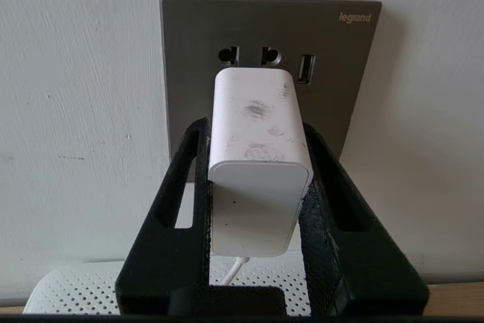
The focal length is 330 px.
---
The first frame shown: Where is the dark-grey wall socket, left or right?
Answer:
Right.
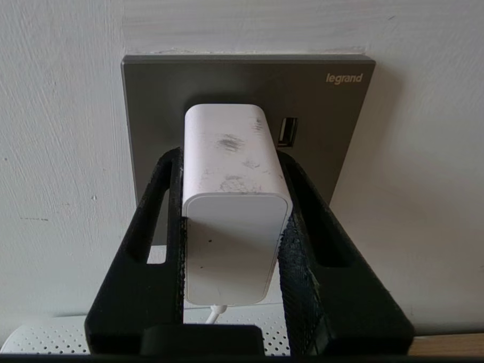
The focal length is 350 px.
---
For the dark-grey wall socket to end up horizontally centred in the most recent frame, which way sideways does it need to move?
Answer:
Right.
